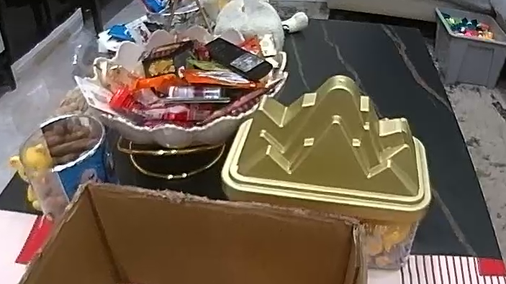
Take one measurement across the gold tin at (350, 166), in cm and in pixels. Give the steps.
True size ≈ 19.5 cm
Opposite edges: (249, 119), (429, 203)
Size in pixels = √((429 - 249)² + (203 - 119)²) = 199 px
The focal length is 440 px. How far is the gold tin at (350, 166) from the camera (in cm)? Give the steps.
Distance = focal length × true size / size in pixels = 440 × 19.5 / 199 = 43.1 cm
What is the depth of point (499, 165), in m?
1.244
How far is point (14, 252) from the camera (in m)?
0.484
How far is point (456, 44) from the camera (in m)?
1.520
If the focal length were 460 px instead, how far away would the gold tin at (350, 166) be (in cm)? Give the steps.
Distance = focal length × true size / size in pixels = 460 × 19.5 / 199 = 45.1 cm
